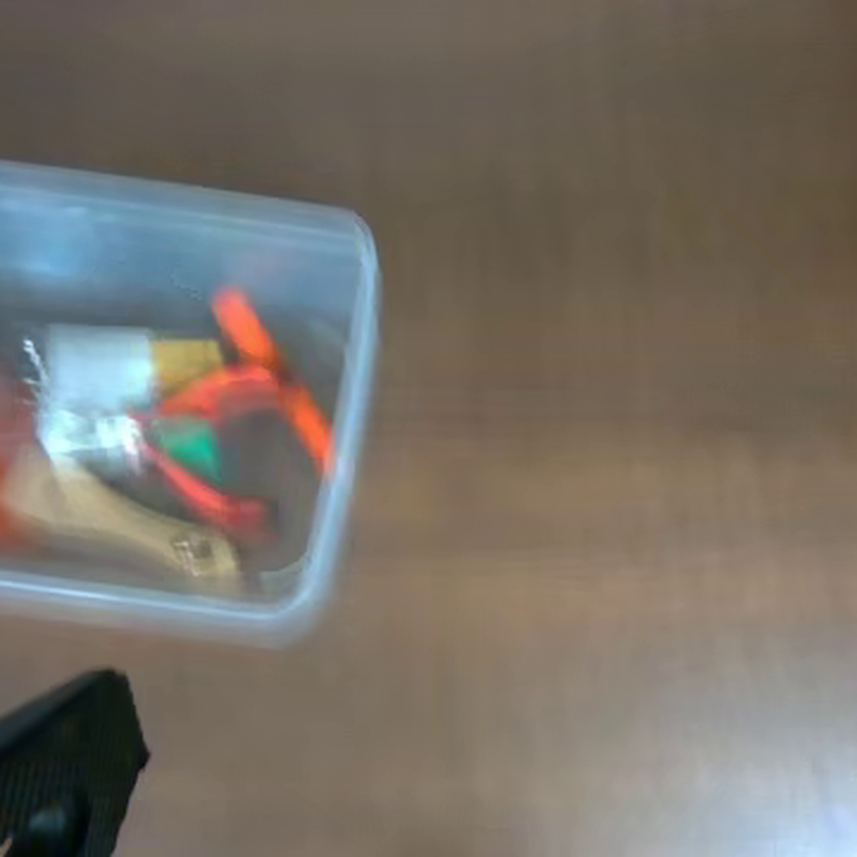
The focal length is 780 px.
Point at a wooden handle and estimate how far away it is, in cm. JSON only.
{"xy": [55, 496], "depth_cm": 39.8}
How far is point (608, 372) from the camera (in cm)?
44.6
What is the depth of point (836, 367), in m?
0.451
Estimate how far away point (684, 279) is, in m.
0.463
